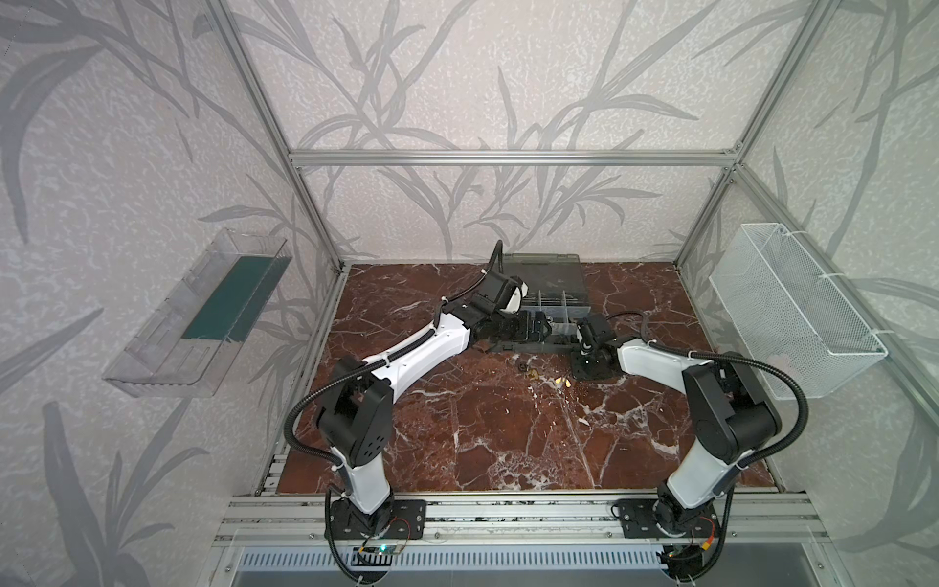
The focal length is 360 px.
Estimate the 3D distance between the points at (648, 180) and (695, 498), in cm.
82.0
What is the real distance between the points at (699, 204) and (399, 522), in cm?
117.6
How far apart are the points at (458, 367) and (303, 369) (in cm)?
45.4
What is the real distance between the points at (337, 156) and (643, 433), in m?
1.054
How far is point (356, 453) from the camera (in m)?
0.467
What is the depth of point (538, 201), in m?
1.111
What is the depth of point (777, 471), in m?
0.862
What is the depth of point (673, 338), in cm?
105.2
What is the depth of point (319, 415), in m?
0.497
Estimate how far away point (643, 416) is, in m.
0.902
